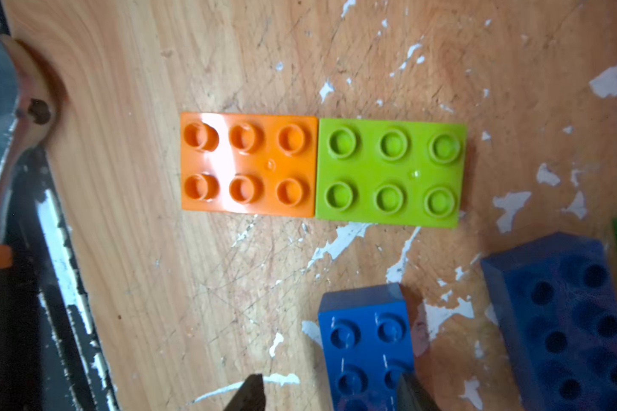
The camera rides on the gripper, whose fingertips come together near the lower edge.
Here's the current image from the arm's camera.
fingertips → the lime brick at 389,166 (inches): 3
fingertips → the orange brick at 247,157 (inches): 3
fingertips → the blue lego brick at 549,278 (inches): 3
